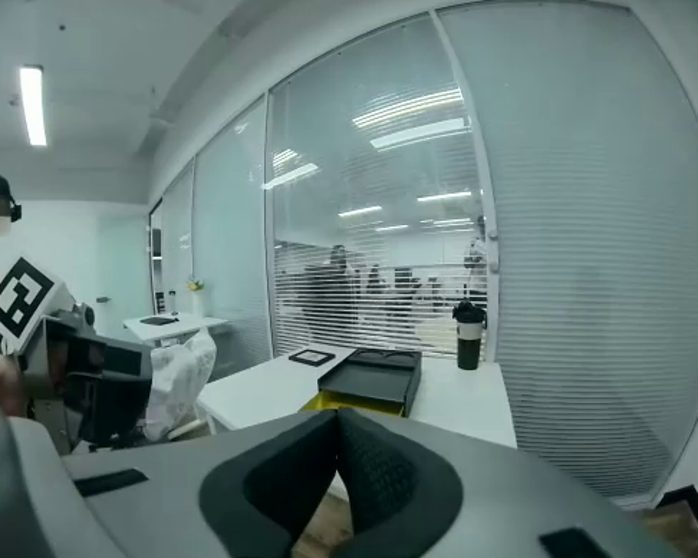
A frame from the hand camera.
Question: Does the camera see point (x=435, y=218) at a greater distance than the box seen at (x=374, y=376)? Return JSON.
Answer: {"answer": true}

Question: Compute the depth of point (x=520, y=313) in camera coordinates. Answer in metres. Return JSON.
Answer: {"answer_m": 0.59}

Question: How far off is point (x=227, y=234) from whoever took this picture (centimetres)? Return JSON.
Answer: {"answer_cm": 136}

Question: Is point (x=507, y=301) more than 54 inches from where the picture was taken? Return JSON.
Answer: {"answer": false}

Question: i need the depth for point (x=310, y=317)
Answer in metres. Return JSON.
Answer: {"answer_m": 1.03}

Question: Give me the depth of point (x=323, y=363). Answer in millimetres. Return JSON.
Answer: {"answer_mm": 734}

